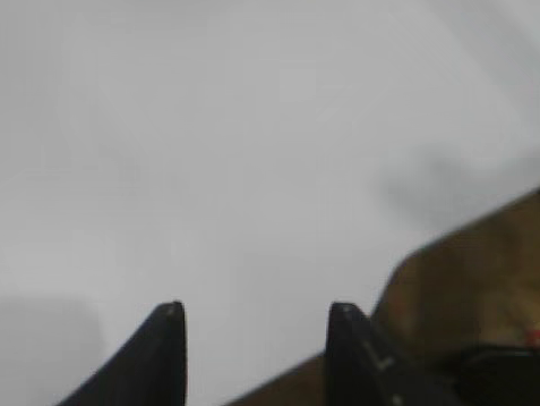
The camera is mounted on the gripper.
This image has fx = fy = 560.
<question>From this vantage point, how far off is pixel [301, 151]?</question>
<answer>340 millimetres</answer>
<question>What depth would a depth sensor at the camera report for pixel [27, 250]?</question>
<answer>311 millimetres</answer>
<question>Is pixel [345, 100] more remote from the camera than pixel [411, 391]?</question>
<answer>Yes</answer>
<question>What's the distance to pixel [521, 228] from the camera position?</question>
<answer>1146 millimetres</answer>
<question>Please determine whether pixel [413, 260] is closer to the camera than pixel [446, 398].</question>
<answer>No</answer>
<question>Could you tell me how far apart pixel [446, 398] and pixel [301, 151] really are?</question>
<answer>264 millimetres</answer>
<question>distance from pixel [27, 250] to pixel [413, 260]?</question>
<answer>217 millimetres</answer>
